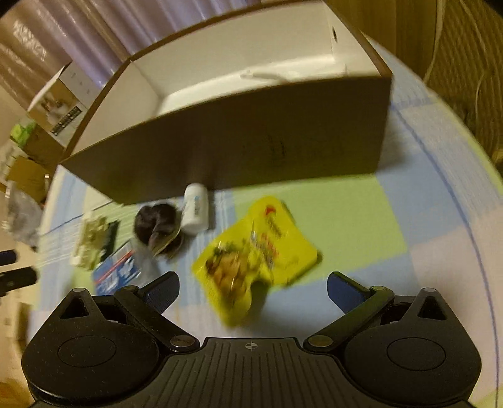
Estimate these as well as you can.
> If a camera held a short fixed distance away must tile images to capture a whole object, which of the small white bottle at [194, 214] or the yellow snack packet at [264, 247] would need more tiles?
The yellow snack packet.
> In a largest-first ranking, would it be wrong to place the small white bottle at [194, 214] ahead of the yellow snack packet at [264, 247]?
Yes.
